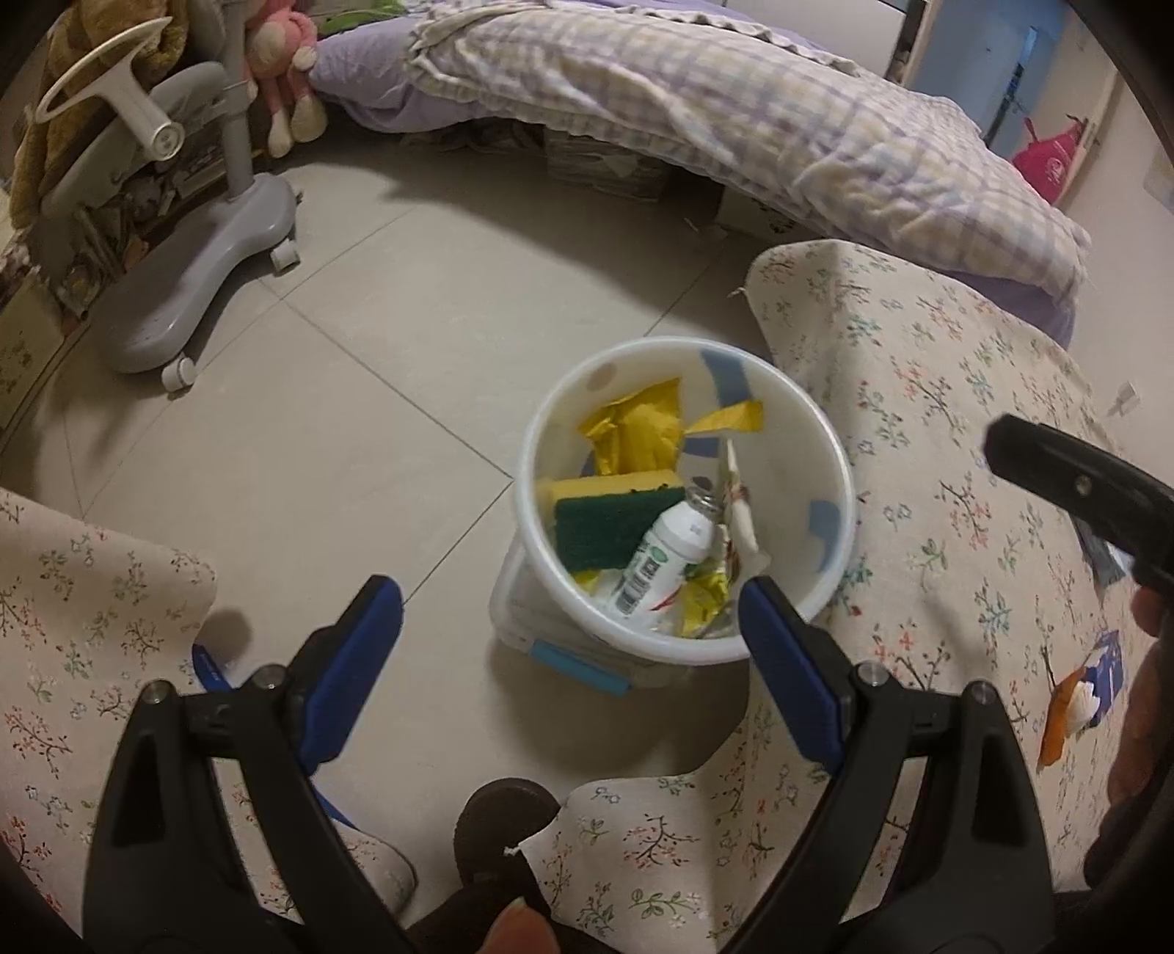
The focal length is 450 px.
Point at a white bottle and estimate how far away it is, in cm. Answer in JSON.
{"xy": [679, 541], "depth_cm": 25.2}
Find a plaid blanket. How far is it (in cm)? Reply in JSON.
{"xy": [886, 166], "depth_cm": 35.2}
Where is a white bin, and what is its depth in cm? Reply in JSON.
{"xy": [797, 475], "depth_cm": 25.5}
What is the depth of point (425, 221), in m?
0.782
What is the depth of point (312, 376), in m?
0.595
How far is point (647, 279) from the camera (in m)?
0.727
